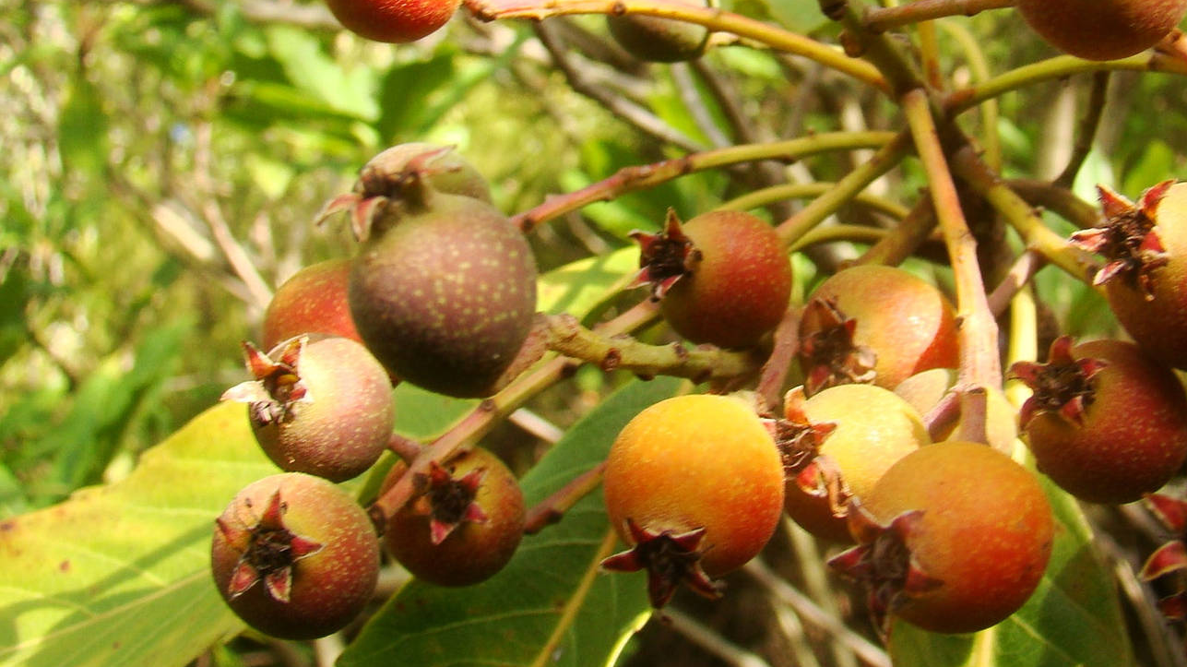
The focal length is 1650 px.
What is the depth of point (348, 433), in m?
0.114
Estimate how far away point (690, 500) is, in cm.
11.0
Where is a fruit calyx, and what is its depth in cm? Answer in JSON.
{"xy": [1127, 237], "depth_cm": 11.5}
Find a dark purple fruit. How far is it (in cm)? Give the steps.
Position in the image: (295, 556)
Endpoints: (226, 506), (365, 606)
Size in the image = sqrt((365 - 226)^2 + (606 - 506)^2) = 171 px
Real size ≈ 1.2 cm
Distance = focal length * real size / size in the image = 1650 * 1.2 / 171 = 11.6 cm
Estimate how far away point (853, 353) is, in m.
0.129
